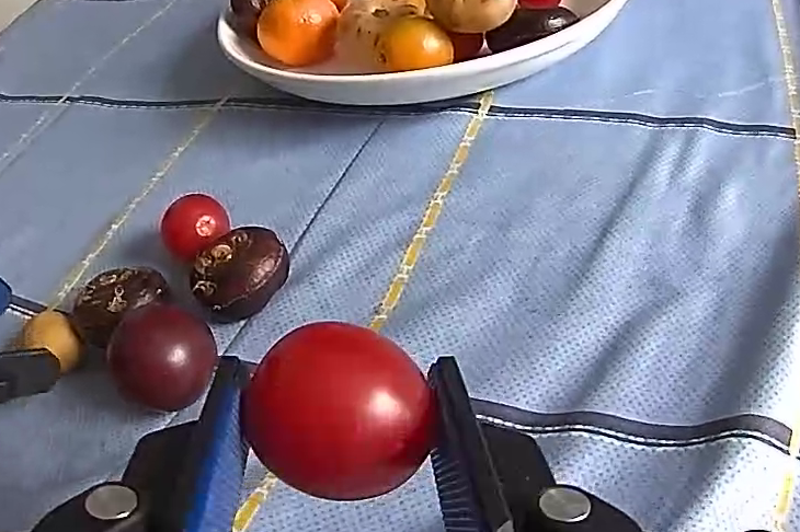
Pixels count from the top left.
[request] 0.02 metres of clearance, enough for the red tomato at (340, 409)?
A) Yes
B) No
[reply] B
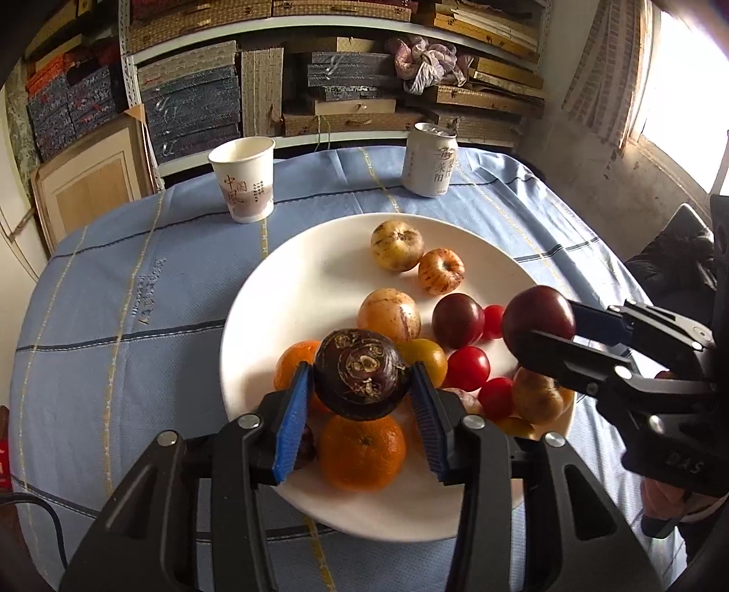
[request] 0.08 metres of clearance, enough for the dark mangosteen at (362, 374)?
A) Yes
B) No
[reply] A
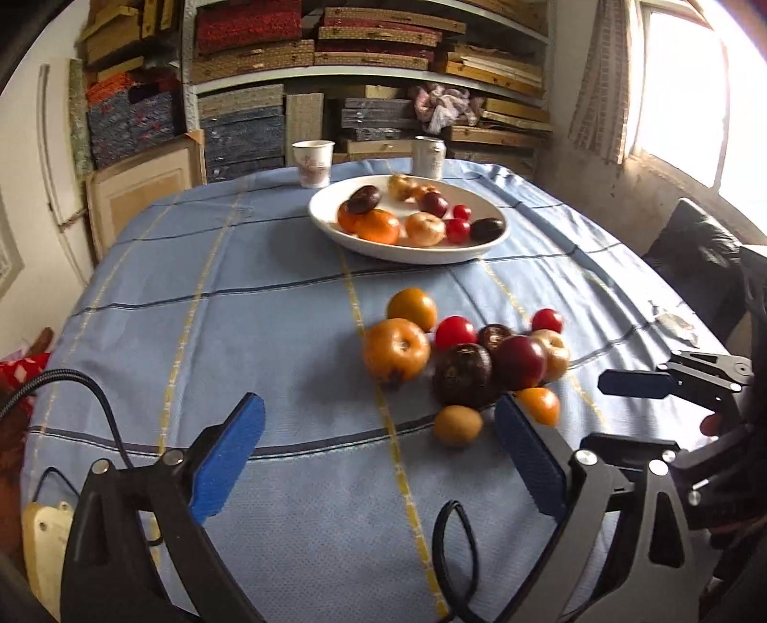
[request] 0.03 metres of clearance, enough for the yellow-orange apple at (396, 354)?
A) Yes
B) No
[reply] B
